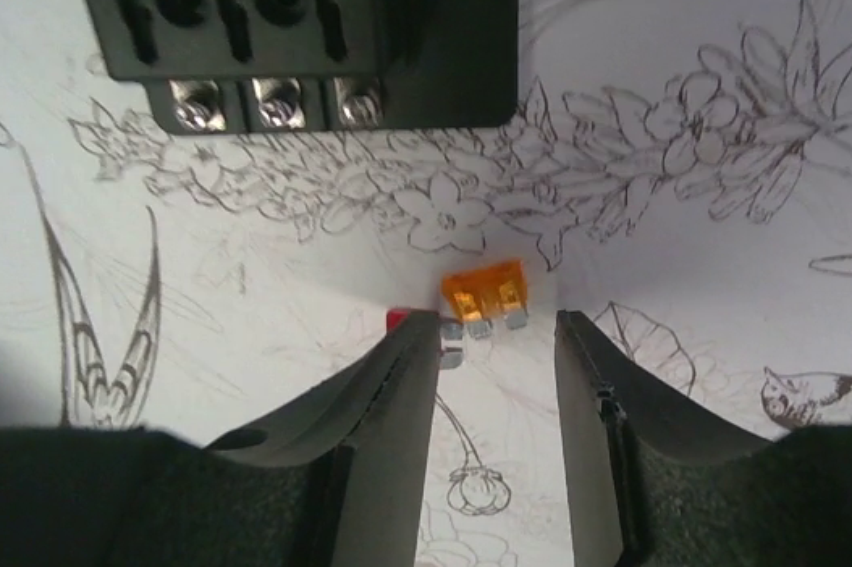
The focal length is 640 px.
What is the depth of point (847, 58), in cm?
12.8
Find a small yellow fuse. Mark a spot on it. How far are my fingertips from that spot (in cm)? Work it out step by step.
Where the fingertips would meet: at (481, 324), depth ≈ 14.9 cm
Small yellow fuse: at (489, 293), depth ≈ 14.9 cm
Ahead = object depth − fingertip depth = 14.9 − 14.9 = 0.0 cm
Right of the fingertips ≈ 0.2 cm
Down from the fingertips ≈ -0.7 cm
Total distance = √(ahead² + right² + down²) = √(0.0² + 0.2² + (-0.7)²) = 0.7 cm
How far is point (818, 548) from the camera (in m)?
0.034
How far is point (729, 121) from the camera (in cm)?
13.4
